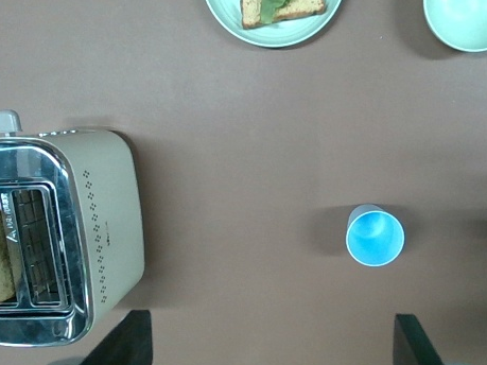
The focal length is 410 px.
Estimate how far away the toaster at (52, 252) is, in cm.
49.7
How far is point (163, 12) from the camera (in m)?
0.585
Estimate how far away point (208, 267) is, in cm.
65.2
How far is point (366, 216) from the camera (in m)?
0.618
